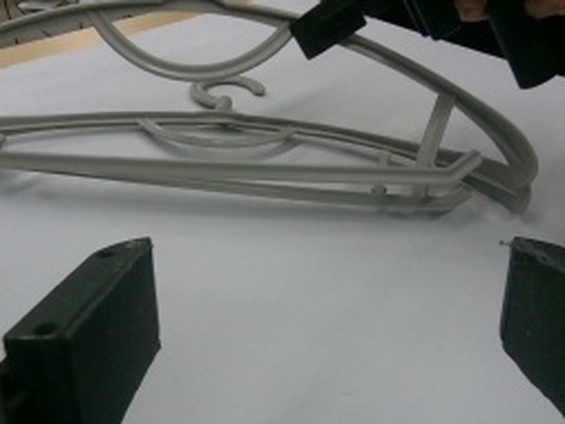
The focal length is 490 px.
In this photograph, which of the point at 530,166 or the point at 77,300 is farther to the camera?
the point at 530,166

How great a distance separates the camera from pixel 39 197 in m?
0.293

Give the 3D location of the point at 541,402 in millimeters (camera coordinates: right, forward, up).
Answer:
(117, 213, -87)

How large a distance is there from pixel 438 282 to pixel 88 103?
0.301 metres

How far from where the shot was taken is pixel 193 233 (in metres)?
0.280

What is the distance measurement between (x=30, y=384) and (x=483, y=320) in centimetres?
23.3

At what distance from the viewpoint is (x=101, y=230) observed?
0.275 metres

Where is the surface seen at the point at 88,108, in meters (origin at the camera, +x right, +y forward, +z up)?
(-0.153, 0.385, 0.082)

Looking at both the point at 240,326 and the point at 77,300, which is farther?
the point at 240,326

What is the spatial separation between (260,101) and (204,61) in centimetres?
9.9

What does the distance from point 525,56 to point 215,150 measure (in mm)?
206

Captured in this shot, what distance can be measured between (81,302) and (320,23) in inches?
9.29

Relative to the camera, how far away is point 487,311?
25.4 cm

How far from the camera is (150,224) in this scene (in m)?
0.283

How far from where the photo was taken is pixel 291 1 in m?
0.635

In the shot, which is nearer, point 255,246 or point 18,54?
point 255,246

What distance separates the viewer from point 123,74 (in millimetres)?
440

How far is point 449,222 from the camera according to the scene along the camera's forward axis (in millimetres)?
312

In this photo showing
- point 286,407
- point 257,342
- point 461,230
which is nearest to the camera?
point 286,407

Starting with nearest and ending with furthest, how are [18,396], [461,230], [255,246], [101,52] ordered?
[18,396]
[255,246]
[461,230]
[101,52]

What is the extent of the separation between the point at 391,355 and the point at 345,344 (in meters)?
0.023

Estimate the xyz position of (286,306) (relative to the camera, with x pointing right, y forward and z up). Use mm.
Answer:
(2, 243, -48)

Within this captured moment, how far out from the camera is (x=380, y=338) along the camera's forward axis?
0.234 metres
